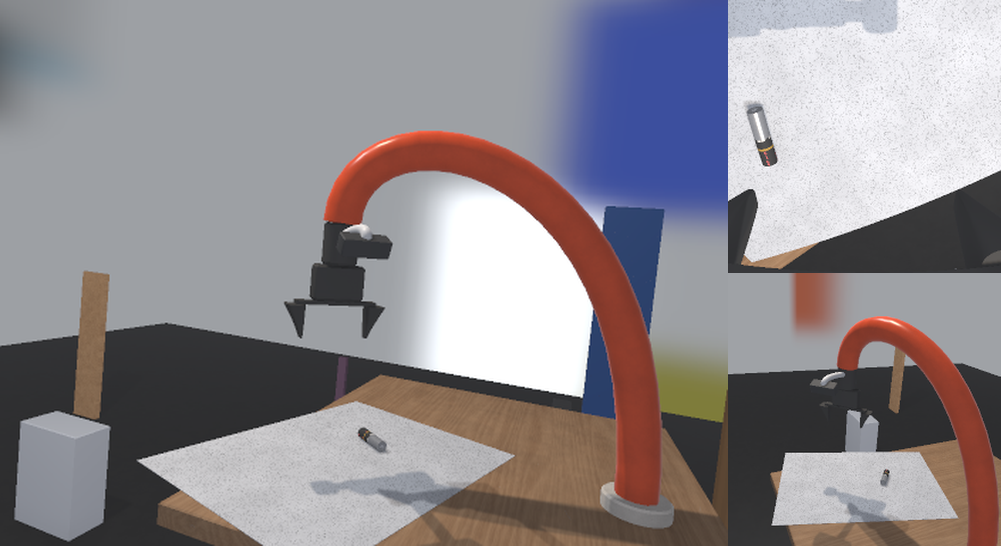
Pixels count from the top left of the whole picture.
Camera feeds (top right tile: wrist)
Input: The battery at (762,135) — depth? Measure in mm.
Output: 348
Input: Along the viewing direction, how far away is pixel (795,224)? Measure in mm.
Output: 434
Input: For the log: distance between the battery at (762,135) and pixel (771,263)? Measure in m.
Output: 0.234
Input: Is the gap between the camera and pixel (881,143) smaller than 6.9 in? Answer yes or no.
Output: No
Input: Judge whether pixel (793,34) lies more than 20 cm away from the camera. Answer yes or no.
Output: Yes
